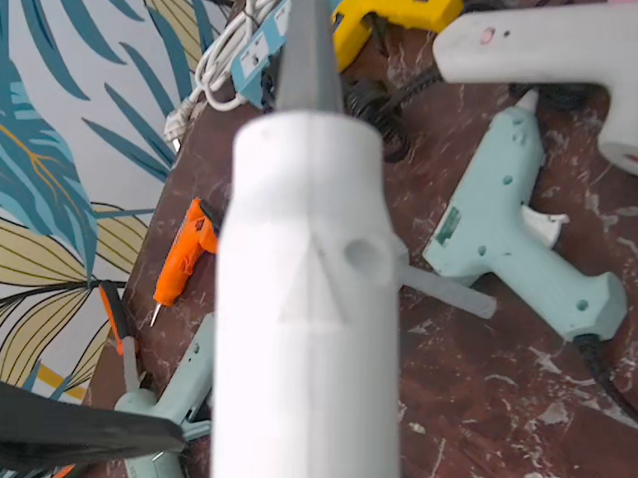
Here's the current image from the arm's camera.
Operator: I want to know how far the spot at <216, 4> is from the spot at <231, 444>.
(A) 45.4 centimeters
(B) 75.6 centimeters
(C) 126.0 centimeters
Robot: B
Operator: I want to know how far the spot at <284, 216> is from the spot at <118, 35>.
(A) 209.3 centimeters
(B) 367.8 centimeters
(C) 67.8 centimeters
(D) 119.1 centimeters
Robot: C
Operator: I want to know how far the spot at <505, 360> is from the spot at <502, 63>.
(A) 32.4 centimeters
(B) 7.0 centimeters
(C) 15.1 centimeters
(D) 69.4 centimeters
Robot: C
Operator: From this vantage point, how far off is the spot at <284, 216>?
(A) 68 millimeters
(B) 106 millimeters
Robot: A
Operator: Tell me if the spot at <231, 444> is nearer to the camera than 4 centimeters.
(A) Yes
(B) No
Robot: B
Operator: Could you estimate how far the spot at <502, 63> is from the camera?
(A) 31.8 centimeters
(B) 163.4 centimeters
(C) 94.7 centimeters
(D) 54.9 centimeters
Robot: A
